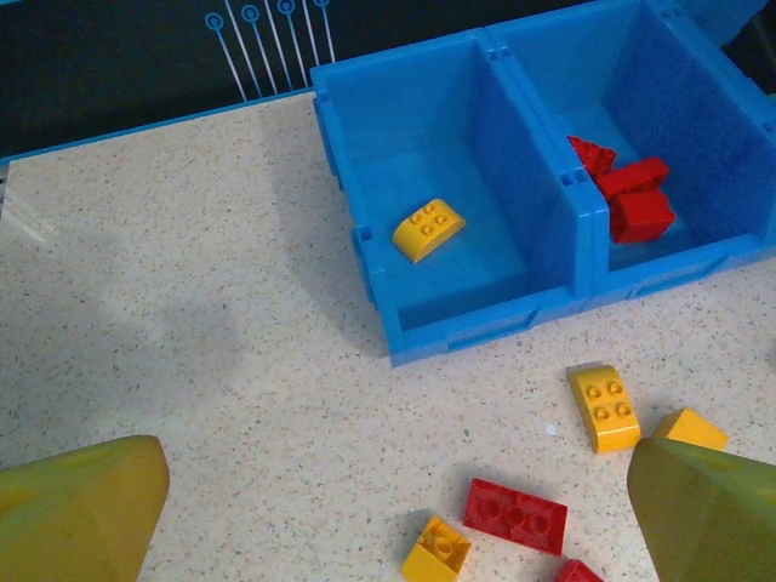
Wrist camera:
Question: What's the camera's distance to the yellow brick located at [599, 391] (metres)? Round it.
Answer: 0.35

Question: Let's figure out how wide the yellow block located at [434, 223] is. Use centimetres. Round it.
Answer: 4

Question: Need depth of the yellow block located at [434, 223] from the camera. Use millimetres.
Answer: 418

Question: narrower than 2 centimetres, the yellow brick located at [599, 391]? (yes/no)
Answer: No.

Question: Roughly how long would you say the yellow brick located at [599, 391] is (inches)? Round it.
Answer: 2

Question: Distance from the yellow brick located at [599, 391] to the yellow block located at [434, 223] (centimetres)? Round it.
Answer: 19

